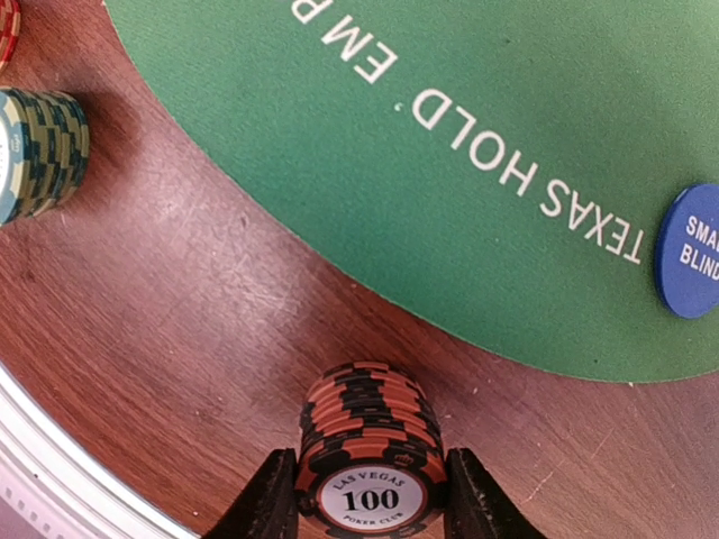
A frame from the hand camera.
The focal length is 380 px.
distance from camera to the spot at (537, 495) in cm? 12.7 centimetres
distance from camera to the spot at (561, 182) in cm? 9.6 centimetres
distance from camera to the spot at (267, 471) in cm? 7.6 centimetres
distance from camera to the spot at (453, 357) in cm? 11.0 centimetres
